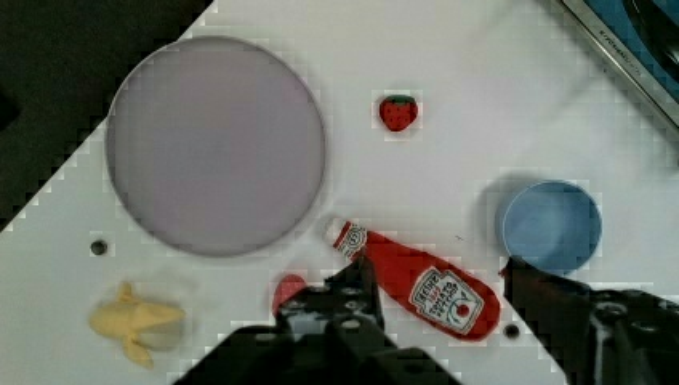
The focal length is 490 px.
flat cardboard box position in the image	Not in frame.
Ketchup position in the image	420,281
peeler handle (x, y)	Not in this picture.
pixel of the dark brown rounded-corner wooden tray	Dark brown rounded-corner wooden tray not found.
